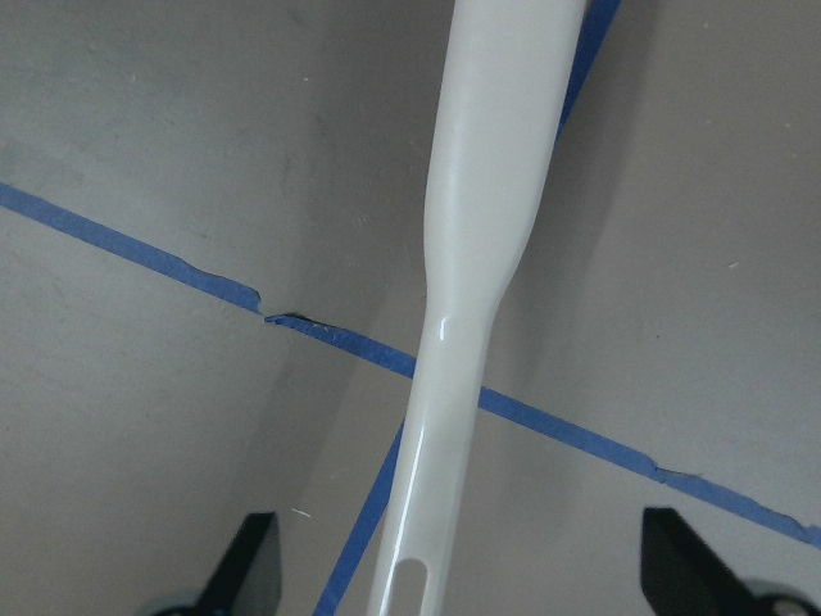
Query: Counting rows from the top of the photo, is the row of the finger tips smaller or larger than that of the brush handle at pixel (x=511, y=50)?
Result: larger
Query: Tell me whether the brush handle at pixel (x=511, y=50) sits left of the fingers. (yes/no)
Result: no
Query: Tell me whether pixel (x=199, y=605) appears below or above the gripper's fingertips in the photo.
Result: below
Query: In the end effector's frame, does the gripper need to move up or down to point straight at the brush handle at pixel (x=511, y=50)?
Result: up
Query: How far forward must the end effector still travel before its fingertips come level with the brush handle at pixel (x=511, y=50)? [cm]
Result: 3 cm
